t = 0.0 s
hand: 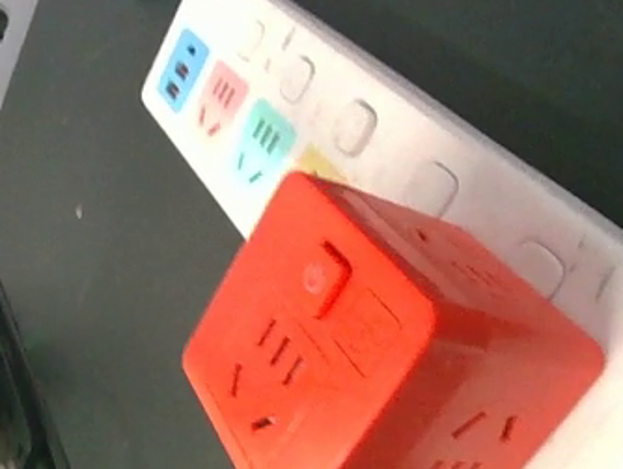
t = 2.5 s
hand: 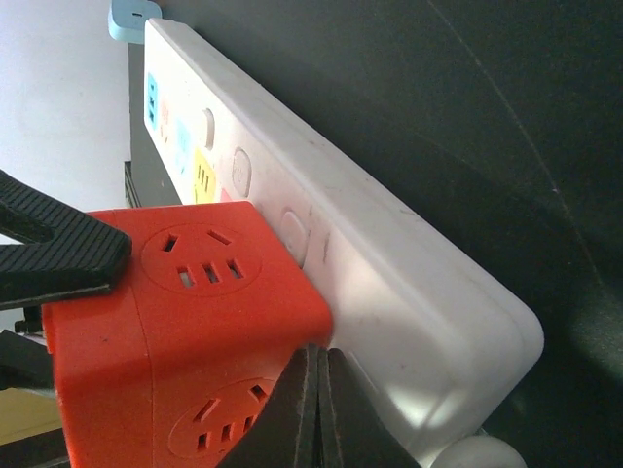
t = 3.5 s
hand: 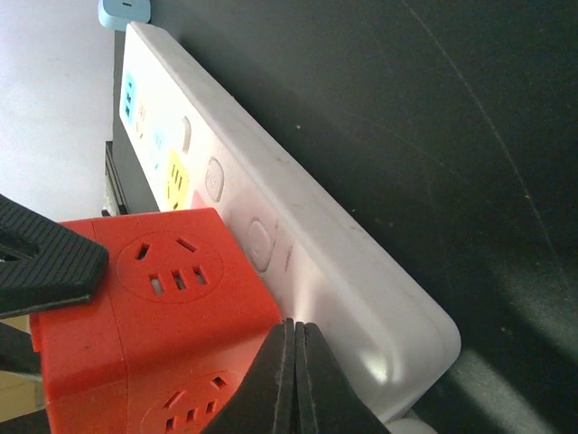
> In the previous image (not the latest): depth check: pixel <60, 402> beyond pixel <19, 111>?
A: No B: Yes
A: No
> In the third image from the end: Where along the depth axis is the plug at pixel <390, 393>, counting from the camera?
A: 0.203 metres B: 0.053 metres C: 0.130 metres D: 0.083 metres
C: 0.130 metres
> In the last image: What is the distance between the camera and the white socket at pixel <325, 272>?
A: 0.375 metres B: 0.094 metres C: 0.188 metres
B: 0.094 metres
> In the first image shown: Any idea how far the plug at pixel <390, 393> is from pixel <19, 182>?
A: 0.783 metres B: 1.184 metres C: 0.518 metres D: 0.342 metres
C: 0.518 metres
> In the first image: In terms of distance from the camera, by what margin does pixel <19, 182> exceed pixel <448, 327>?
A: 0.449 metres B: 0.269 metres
A: 0.449 metres
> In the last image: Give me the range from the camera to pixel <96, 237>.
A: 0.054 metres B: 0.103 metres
B: 0.103 metres
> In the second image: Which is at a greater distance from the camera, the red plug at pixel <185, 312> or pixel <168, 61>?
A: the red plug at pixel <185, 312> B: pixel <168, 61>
B: pixel <168, 61>
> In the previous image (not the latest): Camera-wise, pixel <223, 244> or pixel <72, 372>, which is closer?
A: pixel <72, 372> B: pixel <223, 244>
A: pixel <72, 372>
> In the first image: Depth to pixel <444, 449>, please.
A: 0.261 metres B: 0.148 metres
B: 0.148 metres
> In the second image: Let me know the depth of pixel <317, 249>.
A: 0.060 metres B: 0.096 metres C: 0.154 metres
B: 0.096 metres
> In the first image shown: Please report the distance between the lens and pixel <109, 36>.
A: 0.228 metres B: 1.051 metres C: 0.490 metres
C: 0.490 metres
